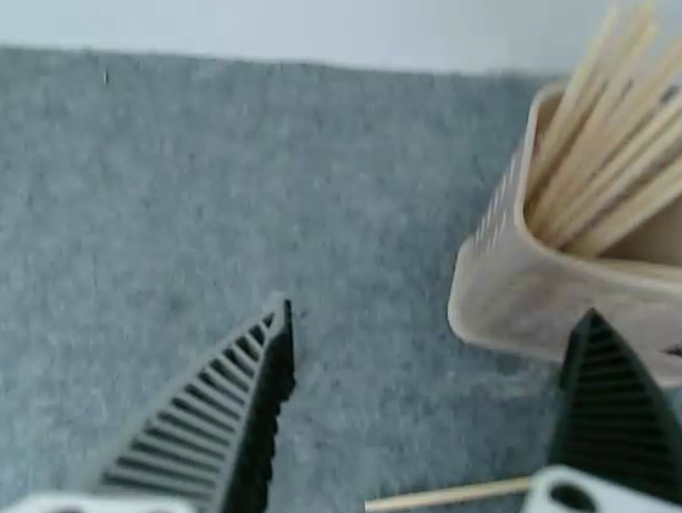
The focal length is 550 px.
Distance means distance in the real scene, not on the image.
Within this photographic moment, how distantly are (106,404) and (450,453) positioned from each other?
0.205 meters

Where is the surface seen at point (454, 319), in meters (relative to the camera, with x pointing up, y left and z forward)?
(-0.039, -0.070, 0.344)

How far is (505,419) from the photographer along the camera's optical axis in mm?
331

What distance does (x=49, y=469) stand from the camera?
32.2 centimetres

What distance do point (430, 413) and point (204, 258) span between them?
17.0 centimetres

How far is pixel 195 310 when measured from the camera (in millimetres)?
348

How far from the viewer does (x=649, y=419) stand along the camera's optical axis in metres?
0.091

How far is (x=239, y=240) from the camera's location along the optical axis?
14.28 inches

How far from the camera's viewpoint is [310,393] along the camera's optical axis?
33.2 cm

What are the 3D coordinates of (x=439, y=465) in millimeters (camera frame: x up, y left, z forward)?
(-121, -57, 324)

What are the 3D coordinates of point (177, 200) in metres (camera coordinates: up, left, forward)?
(0.037, 0.110, 0.374)

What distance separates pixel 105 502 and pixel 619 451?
0.074 meters

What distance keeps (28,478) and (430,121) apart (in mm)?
338

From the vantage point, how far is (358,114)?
15.75 inches

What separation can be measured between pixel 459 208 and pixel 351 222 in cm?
7.3

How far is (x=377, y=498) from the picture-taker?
32.0cm

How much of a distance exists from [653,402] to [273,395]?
68 millimetres

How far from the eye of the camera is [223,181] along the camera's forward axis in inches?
14.94
